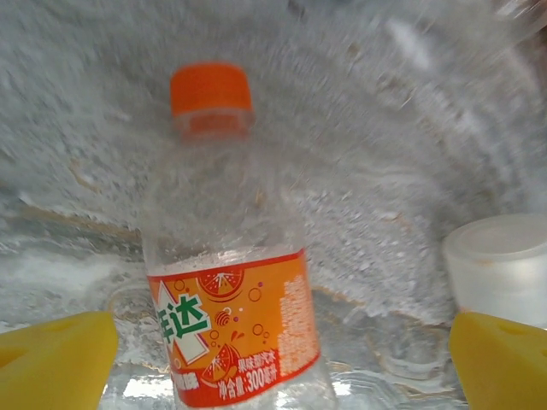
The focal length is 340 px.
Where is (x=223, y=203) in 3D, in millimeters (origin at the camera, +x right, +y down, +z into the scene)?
(-18, -1, 113)

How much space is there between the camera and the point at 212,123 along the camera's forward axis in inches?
4.74

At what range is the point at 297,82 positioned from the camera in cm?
15.8

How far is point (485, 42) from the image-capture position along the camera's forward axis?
0.617 ft

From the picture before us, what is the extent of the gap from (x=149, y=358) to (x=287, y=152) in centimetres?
11.2

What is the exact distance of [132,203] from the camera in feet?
0.463

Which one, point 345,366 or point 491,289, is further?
point 345,366

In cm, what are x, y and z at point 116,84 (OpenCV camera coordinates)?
(-6.6, -5.0, 13.6)

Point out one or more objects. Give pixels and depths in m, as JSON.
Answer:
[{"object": "orange-capped bottle", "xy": [232, 317], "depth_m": 0.103}]

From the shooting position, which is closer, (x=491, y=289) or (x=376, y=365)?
(x=491, y=289)

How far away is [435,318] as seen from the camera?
0.194 meters

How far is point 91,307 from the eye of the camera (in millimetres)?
140

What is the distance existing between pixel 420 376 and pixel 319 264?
9.7cm

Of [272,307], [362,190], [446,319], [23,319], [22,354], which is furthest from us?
[446,319]

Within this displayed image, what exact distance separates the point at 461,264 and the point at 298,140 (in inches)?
3.91

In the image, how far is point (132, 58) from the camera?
0.448 ft

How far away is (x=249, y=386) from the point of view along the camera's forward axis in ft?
0.335

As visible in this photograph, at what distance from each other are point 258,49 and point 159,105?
0.167ft
